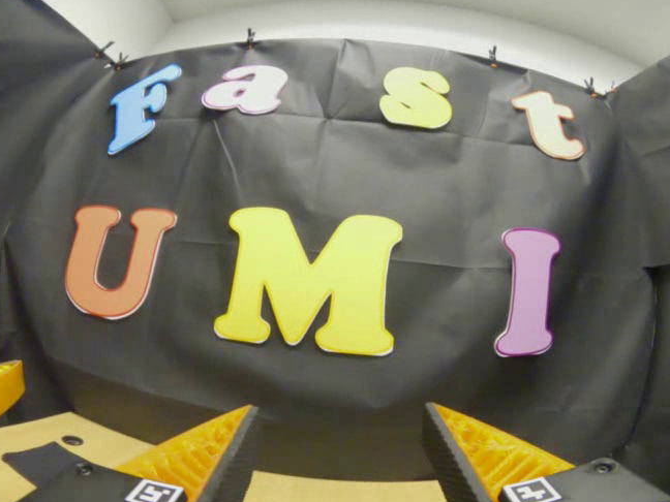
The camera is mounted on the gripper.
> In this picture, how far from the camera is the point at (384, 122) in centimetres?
Around 76.3 centimeters.
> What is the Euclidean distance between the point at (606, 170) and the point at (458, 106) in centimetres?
Around 52.7 centimeters.
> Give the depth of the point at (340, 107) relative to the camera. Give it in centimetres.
Around 76.7 centimeters.
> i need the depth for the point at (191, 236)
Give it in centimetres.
Around 69.7 centimeters.
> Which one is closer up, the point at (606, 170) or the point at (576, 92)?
The point at (606, 170).
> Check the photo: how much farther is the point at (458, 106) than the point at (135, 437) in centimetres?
Around 19.9 centimeters.
